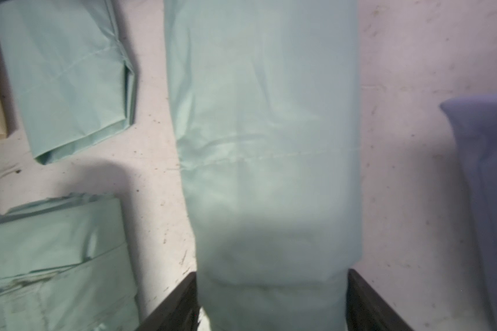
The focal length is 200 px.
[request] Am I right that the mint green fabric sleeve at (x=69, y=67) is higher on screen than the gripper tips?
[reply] Yes.
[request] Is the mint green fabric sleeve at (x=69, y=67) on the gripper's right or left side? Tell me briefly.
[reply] Confirmed: left.
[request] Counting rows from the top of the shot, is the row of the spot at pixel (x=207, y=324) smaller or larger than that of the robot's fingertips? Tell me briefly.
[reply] The row number is larger for the spot at pixel (x=207, y=324).
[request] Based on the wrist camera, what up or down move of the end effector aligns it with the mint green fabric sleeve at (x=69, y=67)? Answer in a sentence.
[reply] You need 8.8 cm up.
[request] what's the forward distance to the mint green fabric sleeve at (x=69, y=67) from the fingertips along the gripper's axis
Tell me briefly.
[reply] Around 7.1 cm forward.
